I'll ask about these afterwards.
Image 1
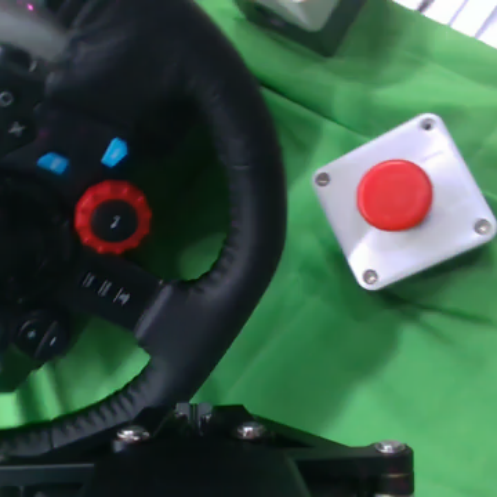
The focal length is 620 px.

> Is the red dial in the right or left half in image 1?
left
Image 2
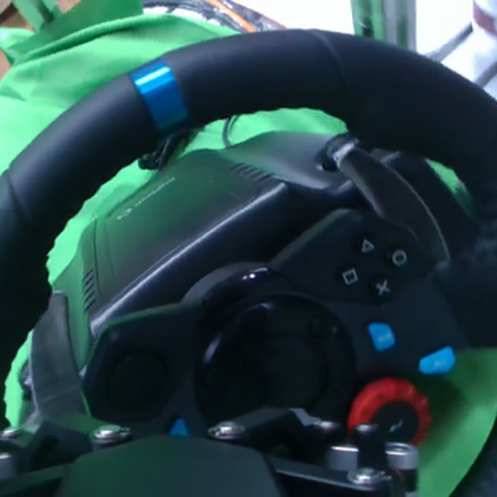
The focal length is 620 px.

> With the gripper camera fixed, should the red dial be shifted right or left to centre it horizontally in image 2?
left
